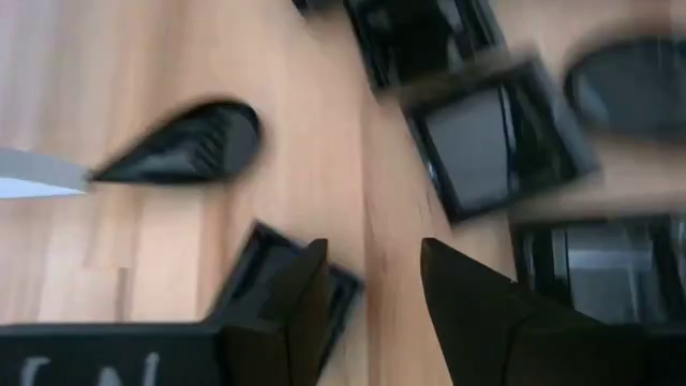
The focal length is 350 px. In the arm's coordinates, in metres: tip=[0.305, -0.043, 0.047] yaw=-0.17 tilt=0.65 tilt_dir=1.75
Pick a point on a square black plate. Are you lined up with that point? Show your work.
Square black plate: pixel (504, 146)
Spot straight below the gripper: (397, 266)
Gap right in the image ≈ 0.049 m
Gap up in the image ≈ 0.049 m
Image right, in the arm's axes = (cos(yaw), sin(yaw)) = (cos(-0.17), sin(-0.17)) = (0.986, -0.169)
Image up, in the arm's axes = (-sin(yaw), cos(yaw)) = (0.169, 0.986)
Move = gap right × image right + gap up × image up = 0.049 × (0.986, -0.169) + 0.049 × (0.169, 0.986) = (0.057, 0.040) m
New position = tip + move = (0.305, -0.043) + (0.057, 0.040) = (0.362, -0.003) m
Length of the move = √(0.057² + 0.040²) = 0.070 m
Lined up (within 0.02 m)? 0.070 ≥ 0.02, so no
